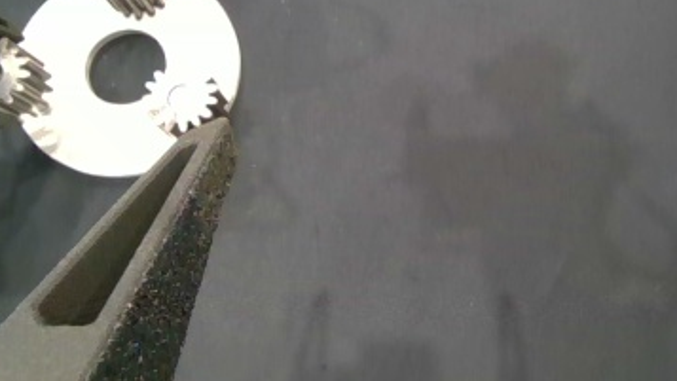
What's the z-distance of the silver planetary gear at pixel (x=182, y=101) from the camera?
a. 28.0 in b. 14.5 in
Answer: b
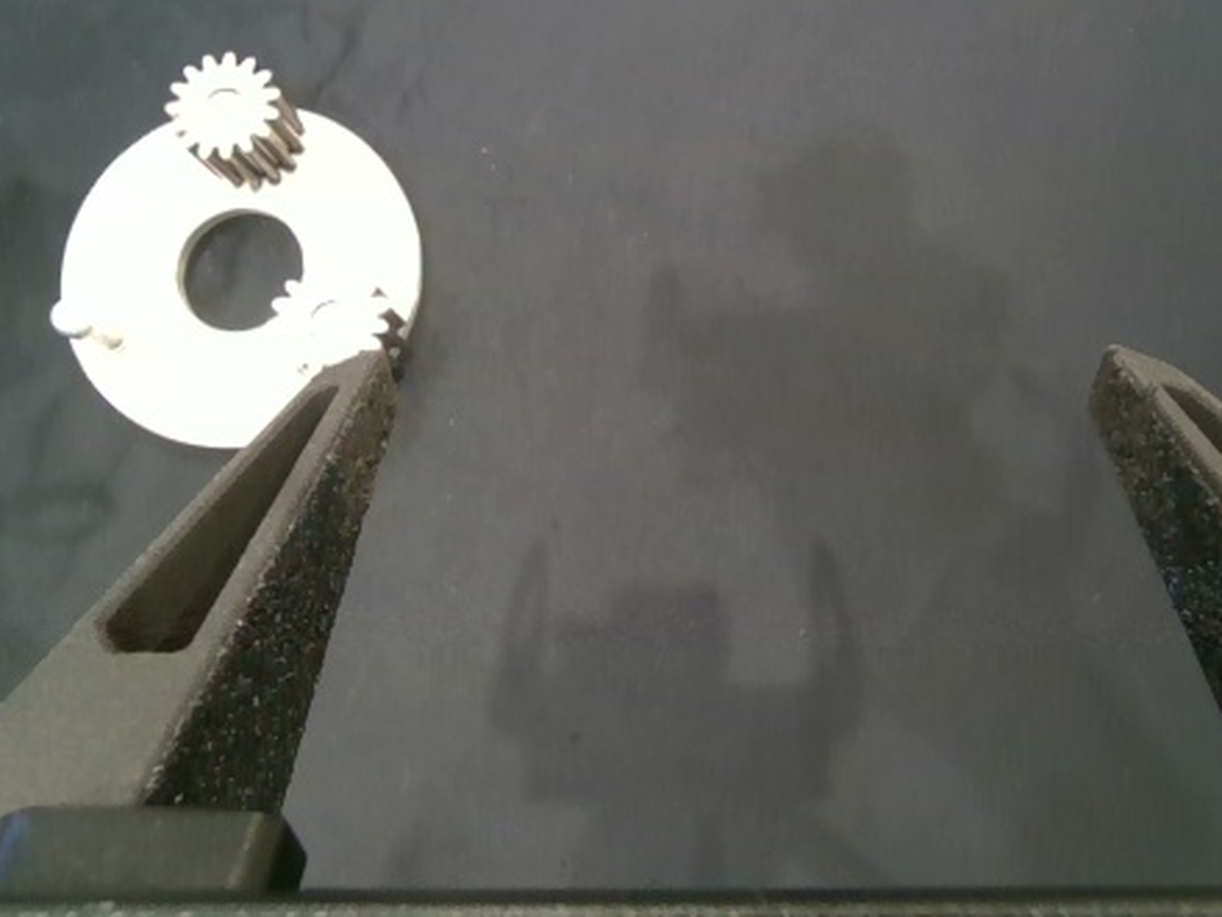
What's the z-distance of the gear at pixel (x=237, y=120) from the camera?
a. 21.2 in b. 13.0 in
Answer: b
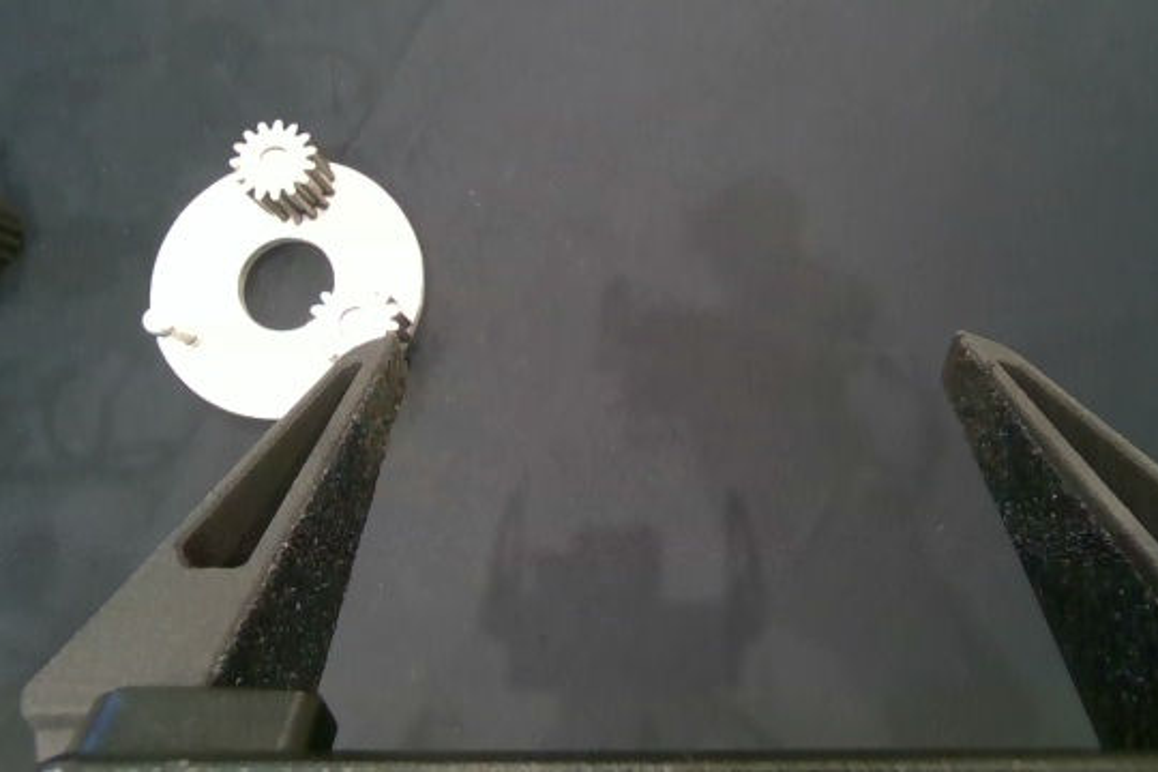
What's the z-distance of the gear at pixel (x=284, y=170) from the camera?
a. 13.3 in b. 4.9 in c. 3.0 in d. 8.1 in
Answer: a
